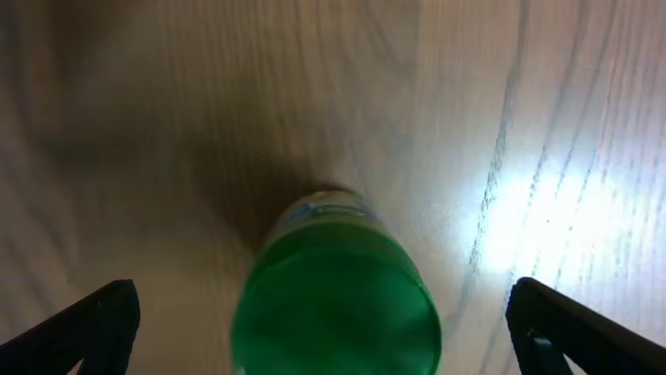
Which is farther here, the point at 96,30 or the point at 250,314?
the point at 96,30

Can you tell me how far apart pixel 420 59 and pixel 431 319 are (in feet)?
0.40

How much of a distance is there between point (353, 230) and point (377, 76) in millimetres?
90

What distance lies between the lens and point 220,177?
6.94 inches

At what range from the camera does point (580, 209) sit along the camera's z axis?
18.1cm

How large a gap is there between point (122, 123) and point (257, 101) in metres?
0.07

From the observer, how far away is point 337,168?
6.92 inches

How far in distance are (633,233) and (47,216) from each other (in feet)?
1.04

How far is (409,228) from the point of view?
0.598 feet

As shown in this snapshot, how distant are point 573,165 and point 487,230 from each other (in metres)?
0.06

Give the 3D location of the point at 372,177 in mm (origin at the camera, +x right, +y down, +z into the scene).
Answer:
(22, -4, 177)

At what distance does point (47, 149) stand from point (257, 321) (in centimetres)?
15.7

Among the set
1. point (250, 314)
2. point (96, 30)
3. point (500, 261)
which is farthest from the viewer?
point (500, 261)

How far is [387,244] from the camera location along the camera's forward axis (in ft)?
0.36

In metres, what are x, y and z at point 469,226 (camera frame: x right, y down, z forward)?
(0.076, 0.022, 0.182)

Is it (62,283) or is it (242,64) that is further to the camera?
(62,283)

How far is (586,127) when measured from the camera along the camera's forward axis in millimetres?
173

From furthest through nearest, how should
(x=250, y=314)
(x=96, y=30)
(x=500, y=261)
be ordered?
(x=500, y=261) → (x=96, y=30) → (x=250, y=314)

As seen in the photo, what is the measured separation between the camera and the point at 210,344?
194mm

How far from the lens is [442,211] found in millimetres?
181

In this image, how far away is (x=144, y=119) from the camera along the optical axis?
17.0 cm

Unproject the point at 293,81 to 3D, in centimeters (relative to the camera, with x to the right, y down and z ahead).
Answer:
(-1.8, -5.2, 16.8)
